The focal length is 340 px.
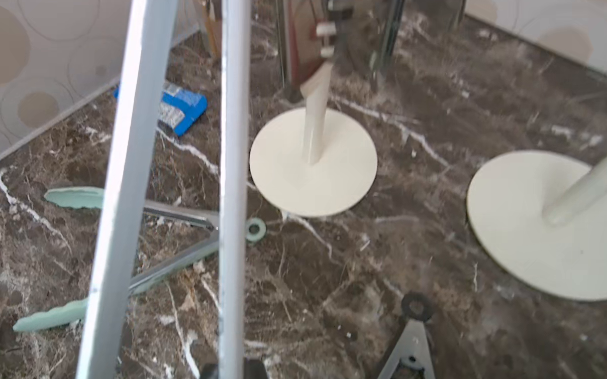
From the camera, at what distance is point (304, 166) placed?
0.384 m

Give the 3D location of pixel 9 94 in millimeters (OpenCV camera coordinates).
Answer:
(-418, -128, 405)

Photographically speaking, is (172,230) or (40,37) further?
(40,37)

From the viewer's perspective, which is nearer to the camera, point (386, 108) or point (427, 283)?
point (427, 283)

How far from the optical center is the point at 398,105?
1.431ft

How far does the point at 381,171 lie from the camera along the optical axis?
0.389m

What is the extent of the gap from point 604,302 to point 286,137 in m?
0.305

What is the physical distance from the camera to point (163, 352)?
0.285m

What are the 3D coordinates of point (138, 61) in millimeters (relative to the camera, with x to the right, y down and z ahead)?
(-30, -22, 57)

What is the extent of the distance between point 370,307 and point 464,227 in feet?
0.391

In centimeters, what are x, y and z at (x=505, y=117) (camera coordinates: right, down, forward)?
(21.5, -7.4, 42.9)

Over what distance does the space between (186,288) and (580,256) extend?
0.349m

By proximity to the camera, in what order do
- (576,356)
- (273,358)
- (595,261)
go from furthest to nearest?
(595,261)
(576,356)
(273,358)

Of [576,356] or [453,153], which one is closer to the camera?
[576,356]

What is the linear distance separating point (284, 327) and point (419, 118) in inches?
10.64

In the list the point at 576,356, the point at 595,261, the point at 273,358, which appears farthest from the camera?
the point at 595,261

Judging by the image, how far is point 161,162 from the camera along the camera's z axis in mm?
385

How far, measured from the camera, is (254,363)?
9.3 centimetres

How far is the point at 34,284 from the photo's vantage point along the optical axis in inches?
12.03

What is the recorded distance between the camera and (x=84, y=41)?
0.446 m

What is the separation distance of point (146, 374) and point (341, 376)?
0.167 metres

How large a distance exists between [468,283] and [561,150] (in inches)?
7.07

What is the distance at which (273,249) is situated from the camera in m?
0.339
